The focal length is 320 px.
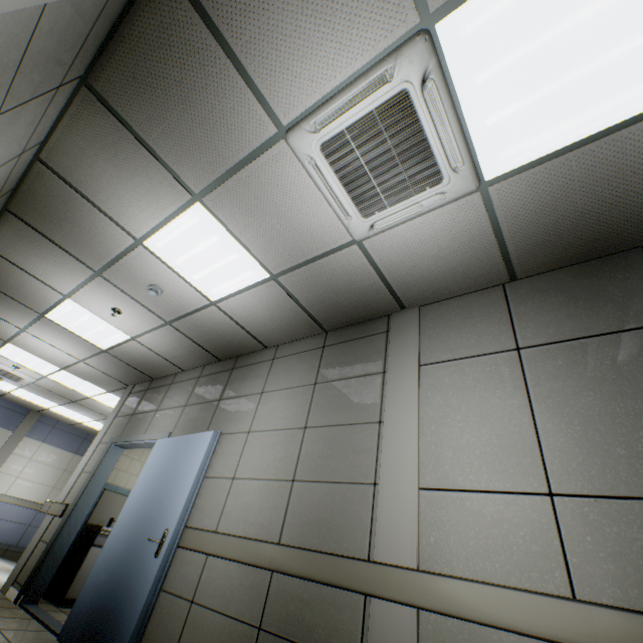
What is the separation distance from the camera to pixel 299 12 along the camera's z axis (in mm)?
1714

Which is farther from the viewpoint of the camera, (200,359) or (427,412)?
(200,359)

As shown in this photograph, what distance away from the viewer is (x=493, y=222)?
2.43 meters

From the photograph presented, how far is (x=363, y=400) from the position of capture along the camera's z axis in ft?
9.71

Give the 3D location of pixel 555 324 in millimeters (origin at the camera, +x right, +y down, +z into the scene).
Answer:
(1727, 19, 2377)

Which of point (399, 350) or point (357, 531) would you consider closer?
point (357, 531)

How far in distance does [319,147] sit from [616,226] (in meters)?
2.15

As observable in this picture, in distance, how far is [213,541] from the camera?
9.57ft

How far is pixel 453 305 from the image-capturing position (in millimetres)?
3027

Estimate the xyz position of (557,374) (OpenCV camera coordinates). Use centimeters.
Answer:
(159, 36, 217)

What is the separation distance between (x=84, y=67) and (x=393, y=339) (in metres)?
3.10

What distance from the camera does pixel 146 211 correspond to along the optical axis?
2.96m

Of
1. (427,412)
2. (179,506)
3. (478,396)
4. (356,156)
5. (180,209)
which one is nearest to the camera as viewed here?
(356,156)

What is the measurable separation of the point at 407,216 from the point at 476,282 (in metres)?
0.96

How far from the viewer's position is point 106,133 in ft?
8.03

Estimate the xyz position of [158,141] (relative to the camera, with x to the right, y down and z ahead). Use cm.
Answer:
(-123, -136, 242)

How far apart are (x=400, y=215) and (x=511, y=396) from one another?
5.03ft

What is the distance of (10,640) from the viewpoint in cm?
302

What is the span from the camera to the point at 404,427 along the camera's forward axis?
254 cm

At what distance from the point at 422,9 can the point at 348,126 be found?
635mm

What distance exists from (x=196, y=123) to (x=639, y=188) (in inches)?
117

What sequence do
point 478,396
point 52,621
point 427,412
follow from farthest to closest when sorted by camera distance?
point 52,621
point 427,412
point 478,396
